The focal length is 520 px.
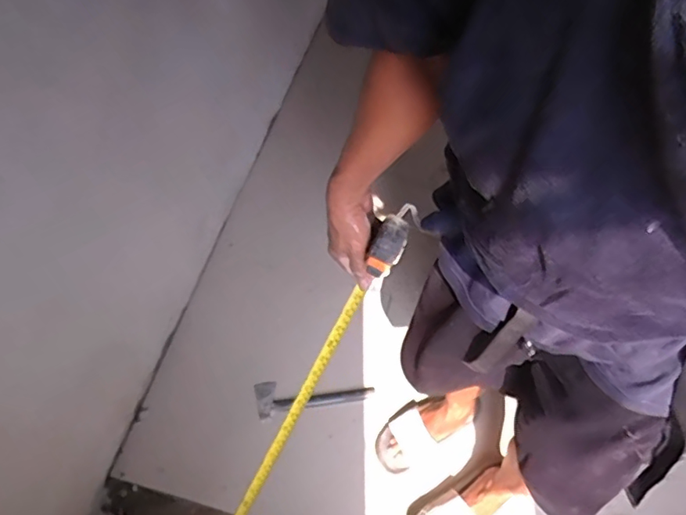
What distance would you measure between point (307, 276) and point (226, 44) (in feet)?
2.098

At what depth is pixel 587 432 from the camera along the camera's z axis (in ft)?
1.963

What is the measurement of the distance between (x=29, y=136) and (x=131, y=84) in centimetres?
26.6

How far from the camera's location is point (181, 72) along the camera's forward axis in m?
1.192

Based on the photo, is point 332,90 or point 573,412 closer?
point 573,412

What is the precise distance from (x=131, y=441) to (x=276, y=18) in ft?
4.074

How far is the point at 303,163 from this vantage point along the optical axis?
160.3cm

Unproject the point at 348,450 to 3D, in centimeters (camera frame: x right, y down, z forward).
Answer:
(1.2, 44.0, 118.8)

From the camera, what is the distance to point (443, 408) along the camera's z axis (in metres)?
1.120

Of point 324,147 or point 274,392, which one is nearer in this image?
point 274,392

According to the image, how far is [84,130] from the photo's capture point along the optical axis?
0.966 m

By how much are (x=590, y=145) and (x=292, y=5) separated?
1579 millimetres

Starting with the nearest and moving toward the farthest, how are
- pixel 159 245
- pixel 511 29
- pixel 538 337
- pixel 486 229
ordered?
pixel 511 29 < pixel 486 229 < pixel 538 337 < pixel 159 245

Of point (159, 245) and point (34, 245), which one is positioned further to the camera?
point (159, 245)

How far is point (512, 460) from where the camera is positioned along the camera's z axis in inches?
36.79

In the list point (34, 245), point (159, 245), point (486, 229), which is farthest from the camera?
point (159, 245)

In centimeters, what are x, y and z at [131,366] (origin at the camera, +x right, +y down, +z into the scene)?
(-48.0, 24.8, 118.1)

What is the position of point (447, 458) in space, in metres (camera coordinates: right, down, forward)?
(0.233, 0.446, 1.157)

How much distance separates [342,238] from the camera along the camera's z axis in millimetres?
608

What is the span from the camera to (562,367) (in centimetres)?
58.0

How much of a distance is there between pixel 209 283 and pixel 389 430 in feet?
1.980

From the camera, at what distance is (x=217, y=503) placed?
112.5cm

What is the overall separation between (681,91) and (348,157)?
37.8 cm
